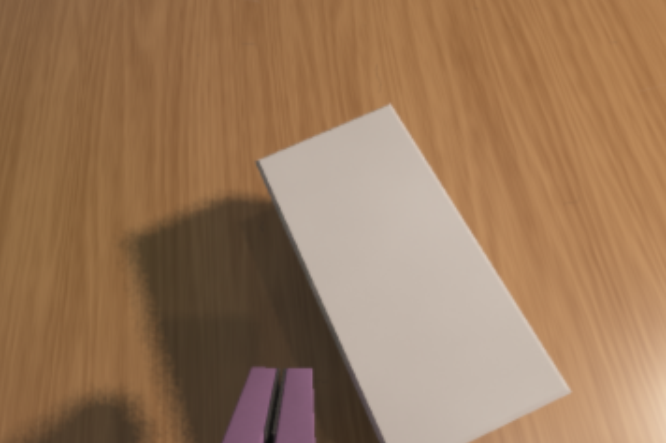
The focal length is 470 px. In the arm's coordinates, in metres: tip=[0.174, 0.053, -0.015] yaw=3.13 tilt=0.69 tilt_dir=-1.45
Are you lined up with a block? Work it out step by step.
Block: pixel (406, 290)
Going straight down, the gripper lands at: (317, 417)
Offset right in the image ≈ 0.031 m
Offset up in the image ≈ 0.026 m
Image right, in the arm's axes = (cos(yaw), sin(yaw)) = (cos(3.13), sin(3.13)) = (-1.000, 0.012)
Image up, in the arm's axes = (-sin(yaw), cos(yaw)) = (-0.012, -1.000)
Move = offset right × image right + offset up × image up = 0.031 × (-1.000, 0.012) + 0.026 × (-0.012, -1.000) = (-0.031, -0.026) m
Goal = tip + move = (0.174, 0.053) + (-0.031, -0.026) = (0.143, 0.027) m
Length of the move = √((-0.031)² + (-0.026)²) = 0.040 m
Lined up (within 0.02 m)? 0.040 ≥ 0.02, so no
